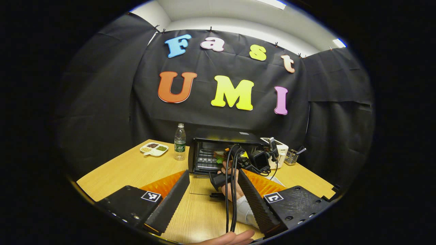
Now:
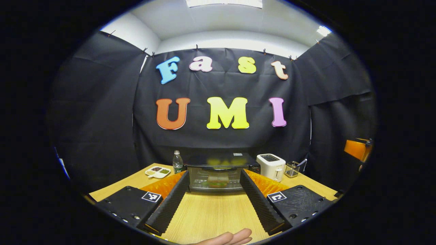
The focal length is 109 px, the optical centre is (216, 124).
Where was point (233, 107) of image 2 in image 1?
[239, 87]
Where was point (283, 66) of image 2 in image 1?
[291, 61]
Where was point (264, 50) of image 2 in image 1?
[276, 43]
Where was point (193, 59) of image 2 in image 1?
[205, 39]
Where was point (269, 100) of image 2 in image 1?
[275, 88]
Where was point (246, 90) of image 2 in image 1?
[253, 74]
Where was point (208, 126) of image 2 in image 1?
[212, 102]
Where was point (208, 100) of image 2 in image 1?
[216, 77]
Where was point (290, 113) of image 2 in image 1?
[291, 104]
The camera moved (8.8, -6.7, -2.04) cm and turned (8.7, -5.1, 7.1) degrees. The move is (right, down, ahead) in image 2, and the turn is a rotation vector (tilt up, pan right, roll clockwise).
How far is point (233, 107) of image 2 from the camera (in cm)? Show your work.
Match in image 1: (239, 87)
Lens distortion: too large to triangulate
Estimated depth ≈ 83.7 cm
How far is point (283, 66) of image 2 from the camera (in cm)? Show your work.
Match in image 1: (291, 61)
Lens distortion: too large to triangulate
Estimated depth ≈ 83.1 cm
